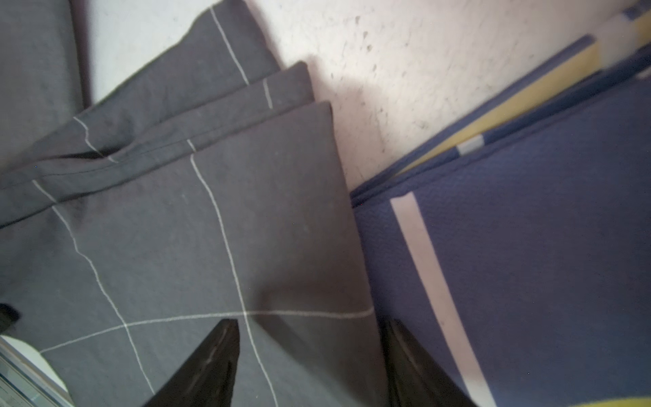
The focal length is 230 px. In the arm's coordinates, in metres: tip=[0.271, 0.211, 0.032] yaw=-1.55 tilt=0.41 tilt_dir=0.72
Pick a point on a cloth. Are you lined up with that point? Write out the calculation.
Cloth: at (197, 226)
Going straight down, the gripper lands at: (320, 327)
Error right in the picture ≈ -0.060 m
Error up in the picture ≈ 0.038 m
Picture right, in the arm's axes = (cos(yaw), sin(yaw)) = (cos(-1.55), sin(-1.55)) = (0.021, -1.000)
Picture up, in the arm's axes = (-sin(yaw), cos(yaw)) = (1.000, 0.021)
Move = error right * picture right + error up * picture up = -0.060 * (0.021, -1.000) + 0.038 * (1.000, 0.021) = (0.037, 0.061) m
Goal = tip + move = (0.271, 0.211) + (0.037, 0.061) = (0.308, 0.272) m
Length of the move = sqrt(0.037^2 + 0.061^2) = 0.071 m
Lined up (within 0.02 m)? 0.071 >= 0.02, so no
